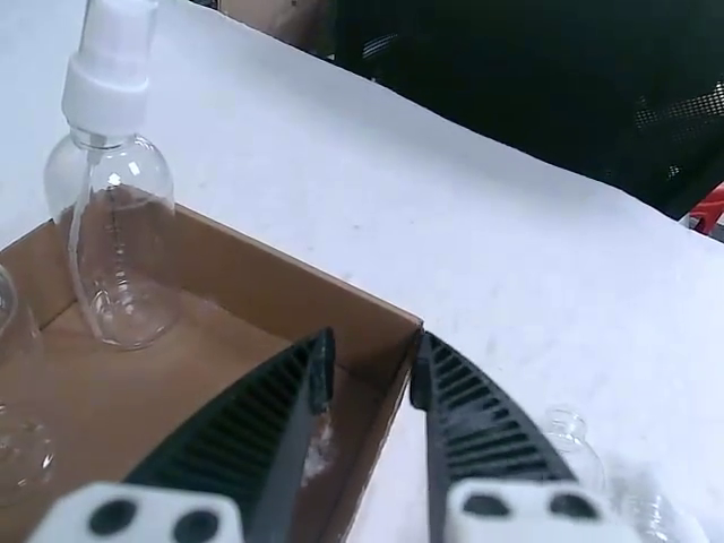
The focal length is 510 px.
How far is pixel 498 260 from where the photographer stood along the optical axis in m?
0.313

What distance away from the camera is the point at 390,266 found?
0.291m

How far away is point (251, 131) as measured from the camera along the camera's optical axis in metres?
0.348

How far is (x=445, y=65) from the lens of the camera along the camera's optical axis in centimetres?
51.1

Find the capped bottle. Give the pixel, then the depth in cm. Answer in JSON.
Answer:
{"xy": [114, 225], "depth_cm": 18.2}

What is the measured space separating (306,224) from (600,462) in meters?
0.195

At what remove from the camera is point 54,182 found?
17.4cm

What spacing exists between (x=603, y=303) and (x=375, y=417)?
0.538 feet

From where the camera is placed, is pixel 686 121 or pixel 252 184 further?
pixel 686 121

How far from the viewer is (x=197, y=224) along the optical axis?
21.3cm

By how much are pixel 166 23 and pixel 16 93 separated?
0.140 meters

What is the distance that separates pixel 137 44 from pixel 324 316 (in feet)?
0.391

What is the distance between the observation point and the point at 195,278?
9.42 inches

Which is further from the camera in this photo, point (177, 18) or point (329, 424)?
point (177, 18)

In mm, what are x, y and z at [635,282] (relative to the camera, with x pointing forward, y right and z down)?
(324, 166, 6)

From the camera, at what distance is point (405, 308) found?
0.891 ft

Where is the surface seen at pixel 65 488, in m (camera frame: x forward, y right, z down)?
(0.188, -0.113, 0.080)

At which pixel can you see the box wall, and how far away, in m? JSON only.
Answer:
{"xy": [283, 283], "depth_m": 0.214}

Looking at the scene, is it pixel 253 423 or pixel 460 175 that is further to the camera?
pixel 460 175
